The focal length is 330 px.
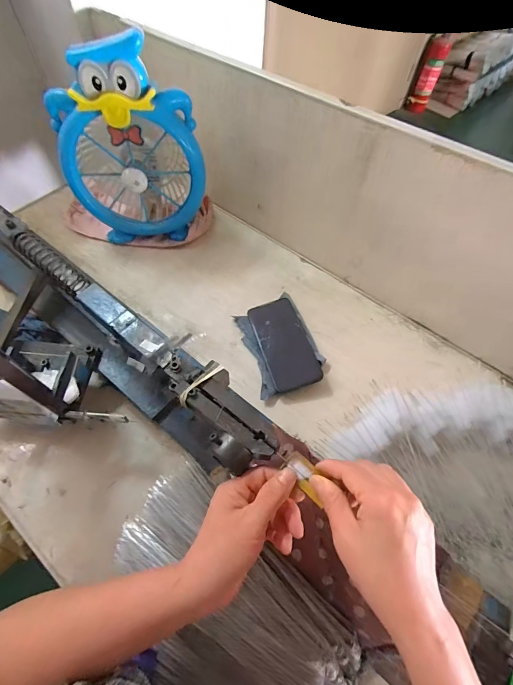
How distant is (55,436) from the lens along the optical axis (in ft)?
1.553

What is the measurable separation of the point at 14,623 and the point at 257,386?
35.4 cm

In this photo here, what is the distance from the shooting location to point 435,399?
0.477 metres

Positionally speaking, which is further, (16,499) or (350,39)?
(350,39)

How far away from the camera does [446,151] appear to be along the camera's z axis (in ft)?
1.299

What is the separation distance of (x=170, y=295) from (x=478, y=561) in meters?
0.587

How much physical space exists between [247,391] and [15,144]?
102.7 cm

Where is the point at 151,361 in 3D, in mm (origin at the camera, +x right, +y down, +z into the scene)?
(-113, 21, 360)

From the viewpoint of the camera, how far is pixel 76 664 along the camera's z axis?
238 mm

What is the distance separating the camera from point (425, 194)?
0.443 m

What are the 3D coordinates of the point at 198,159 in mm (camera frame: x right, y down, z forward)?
(-98, -309, 567)

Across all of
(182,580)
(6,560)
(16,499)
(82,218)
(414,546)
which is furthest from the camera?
(82,218)

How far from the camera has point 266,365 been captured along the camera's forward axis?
1.741 feet

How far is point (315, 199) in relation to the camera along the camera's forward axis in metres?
0.567

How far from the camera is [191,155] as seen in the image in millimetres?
554

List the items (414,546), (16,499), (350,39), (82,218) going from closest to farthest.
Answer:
(414,546) < (16,499) < (82,218) < (350,39)

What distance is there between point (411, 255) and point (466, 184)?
0.122 m

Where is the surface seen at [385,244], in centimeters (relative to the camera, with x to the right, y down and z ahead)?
(20.4, -15.5, 53.0)

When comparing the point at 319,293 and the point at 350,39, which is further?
the point at 350,39

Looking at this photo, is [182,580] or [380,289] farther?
[380,289]

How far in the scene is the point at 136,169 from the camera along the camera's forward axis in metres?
0.546

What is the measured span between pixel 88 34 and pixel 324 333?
710mm

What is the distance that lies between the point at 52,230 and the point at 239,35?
1106 mm
